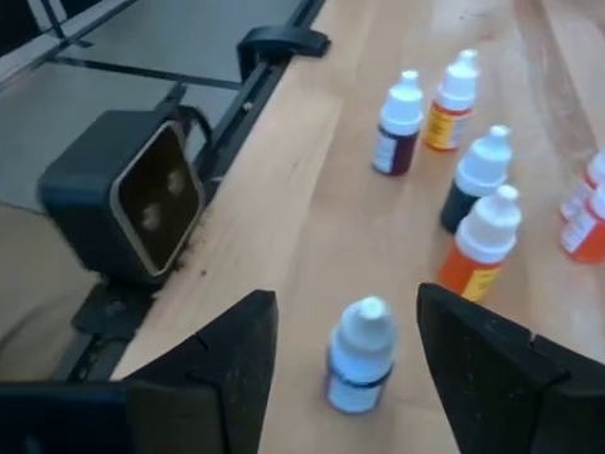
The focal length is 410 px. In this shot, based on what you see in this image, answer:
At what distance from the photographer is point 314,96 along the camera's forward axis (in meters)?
0.245

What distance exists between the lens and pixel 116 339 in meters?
0.141

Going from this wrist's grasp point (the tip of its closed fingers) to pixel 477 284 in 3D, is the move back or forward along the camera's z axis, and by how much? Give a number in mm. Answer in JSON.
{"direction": "forward", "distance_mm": 30}

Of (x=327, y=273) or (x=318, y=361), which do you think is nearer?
(x=318, y=361)

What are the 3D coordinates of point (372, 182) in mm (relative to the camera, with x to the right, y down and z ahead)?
(33, -21, 194)

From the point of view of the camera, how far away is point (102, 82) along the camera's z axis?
1843 mm

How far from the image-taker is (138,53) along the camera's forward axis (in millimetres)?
2030

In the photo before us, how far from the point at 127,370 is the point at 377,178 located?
132mm

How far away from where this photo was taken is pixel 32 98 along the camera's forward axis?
1753 millimetres

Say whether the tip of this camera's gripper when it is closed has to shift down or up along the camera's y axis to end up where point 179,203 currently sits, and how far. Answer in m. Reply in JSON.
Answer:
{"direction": "up", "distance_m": 0.028}

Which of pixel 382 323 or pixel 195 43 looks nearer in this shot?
pixel 382 323

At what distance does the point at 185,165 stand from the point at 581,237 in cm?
15.6

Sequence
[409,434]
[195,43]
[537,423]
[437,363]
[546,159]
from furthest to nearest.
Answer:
[195,43] > [546,159] > [409,434] > [437,363] > [537,423]

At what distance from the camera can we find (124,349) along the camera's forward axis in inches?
5.44

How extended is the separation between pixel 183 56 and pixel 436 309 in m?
2.188

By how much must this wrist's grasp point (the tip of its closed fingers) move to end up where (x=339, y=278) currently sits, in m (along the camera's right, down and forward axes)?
(0.002, 0.001, 0.049)

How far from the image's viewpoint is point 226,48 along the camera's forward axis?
6.759ft

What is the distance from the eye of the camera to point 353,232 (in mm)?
173

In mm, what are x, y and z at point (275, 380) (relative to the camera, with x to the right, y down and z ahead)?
(-9, 49, 131)

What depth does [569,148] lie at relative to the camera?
0.213m

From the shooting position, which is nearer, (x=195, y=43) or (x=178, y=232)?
(x=178, y=232)

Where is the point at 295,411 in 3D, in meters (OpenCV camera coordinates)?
(-0.002, 0.056, 0.124)

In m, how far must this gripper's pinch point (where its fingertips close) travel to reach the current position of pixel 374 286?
0.048

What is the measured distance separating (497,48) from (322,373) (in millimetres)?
271

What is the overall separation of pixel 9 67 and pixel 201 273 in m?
2.283

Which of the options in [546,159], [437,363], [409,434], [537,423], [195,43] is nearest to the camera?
[537,423]

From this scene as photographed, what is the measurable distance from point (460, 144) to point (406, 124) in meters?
0.054
